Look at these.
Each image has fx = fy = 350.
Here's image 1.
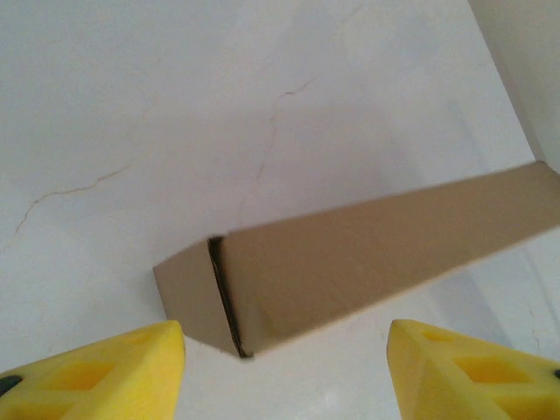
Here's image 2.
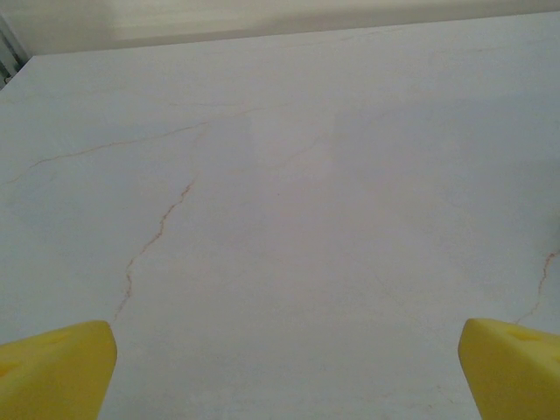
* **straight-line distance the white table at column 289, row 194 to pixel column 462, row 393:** 5 inches
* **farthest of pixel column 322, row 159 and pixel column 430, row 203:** Pixel column 322, row 159
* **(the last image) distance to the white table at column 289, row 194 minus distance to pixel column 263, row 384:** 3 inches
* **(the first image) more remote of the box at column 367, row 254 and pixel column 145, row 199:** Pixel column 145, row 199
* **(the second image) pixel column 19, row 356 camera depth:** 3 inches
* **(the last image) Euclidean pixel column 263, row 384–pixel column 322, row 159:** 6 inches
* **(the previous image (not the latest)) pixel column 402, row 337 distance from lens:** 3 inches
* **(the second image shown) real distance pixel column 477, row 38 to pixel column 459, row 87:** 4 inches
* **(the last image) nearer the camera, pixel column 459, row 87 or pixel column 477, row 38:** Pixel column 459, row 87
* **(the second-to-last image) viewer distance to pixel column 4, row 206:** 9 inches
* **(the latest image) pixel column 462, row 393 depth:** 5 inches
